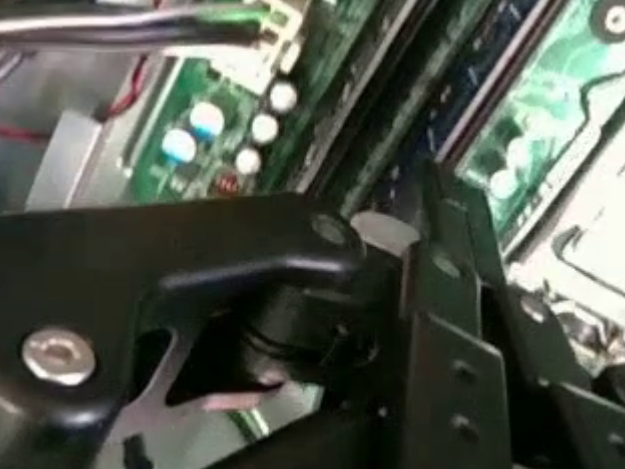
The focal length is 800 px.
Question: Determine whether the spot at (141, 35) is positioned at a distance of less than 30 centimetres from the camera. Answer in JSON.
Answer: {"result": true}

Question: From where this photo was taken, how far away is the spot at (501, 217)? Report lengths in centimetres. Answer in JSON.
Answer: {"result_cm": 19.8}

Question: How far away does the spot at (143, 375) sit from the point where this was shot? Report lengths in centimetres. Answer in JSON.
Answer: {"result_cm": 10.0}

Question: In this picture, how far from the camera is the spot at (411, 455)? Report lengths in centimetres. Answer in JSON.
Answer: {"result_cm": 7.6}

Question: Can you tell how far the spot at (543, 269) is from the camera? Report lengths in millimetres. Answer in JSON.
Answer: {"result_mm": 200}

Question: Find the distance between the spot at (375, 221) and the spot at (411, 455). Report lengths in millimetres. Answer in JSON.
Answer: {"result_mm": 68}

